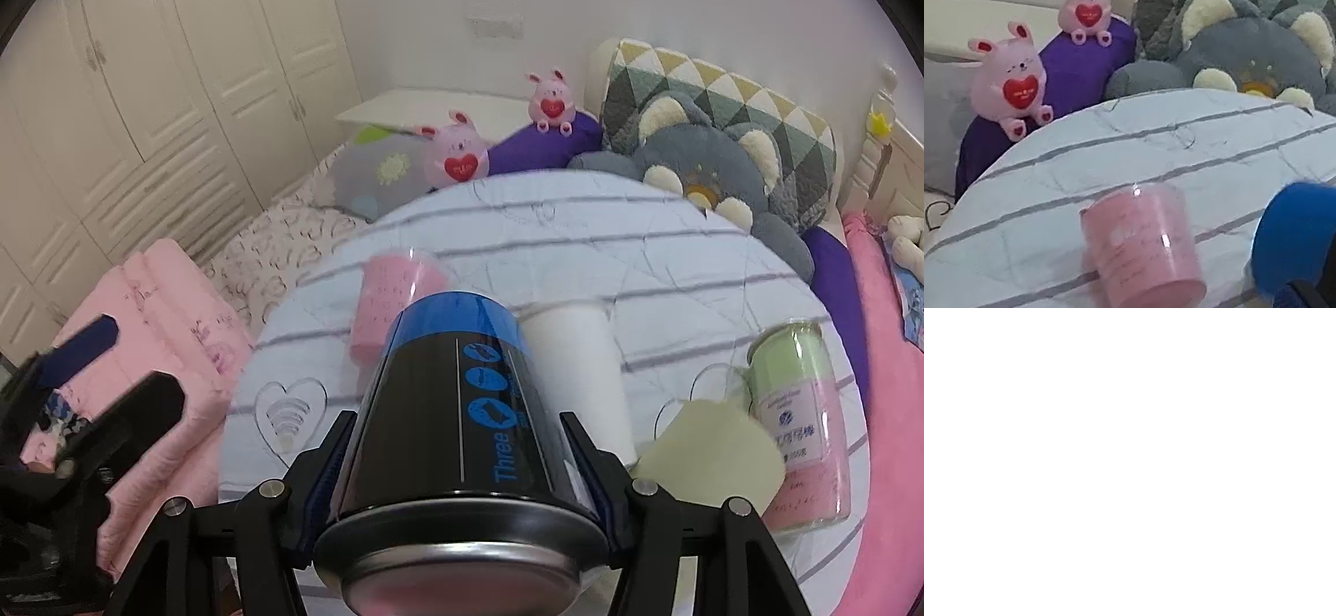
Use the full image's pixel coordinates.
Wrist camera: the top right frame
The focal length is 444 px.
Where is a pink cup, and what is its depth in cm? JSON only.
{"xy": [1143, 254], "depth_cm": 23.6}
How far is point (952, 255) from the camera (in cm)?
28.2
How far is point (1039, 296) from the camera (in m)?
0.262
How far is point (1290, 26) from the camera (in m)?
0.879
